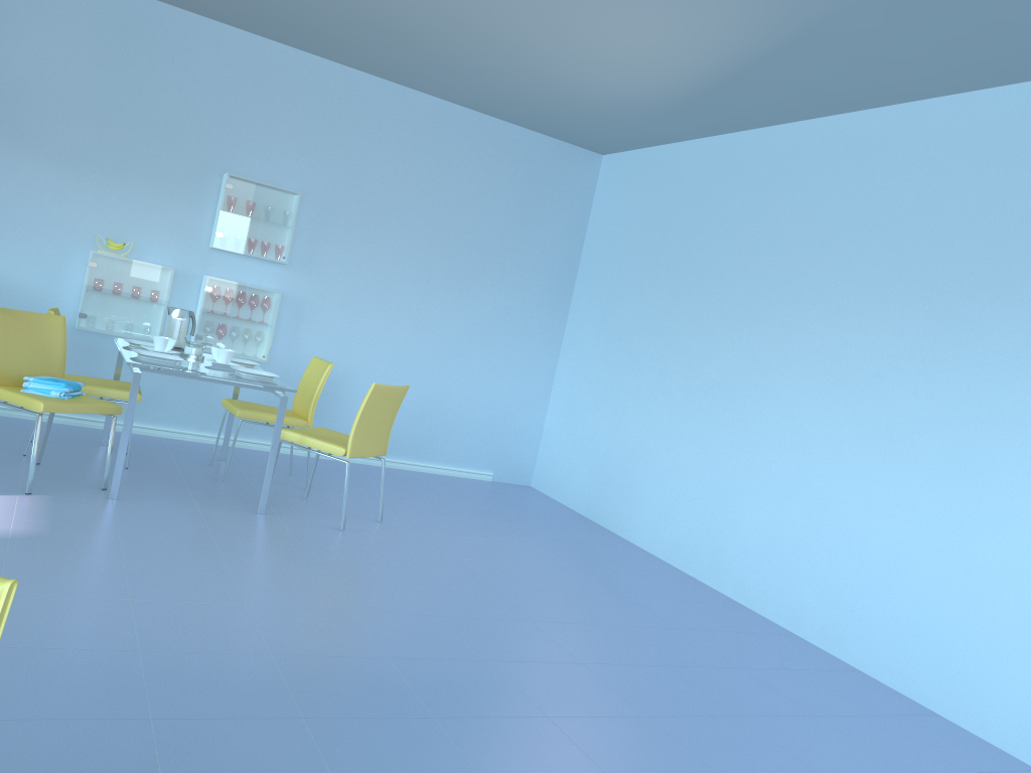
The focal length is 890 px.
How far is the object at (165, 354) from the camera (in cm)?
442.1
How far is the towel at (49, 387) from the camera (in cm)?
385.3
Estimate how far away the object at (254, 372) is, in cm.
435.3
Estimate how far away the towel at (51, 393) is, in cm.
385.2
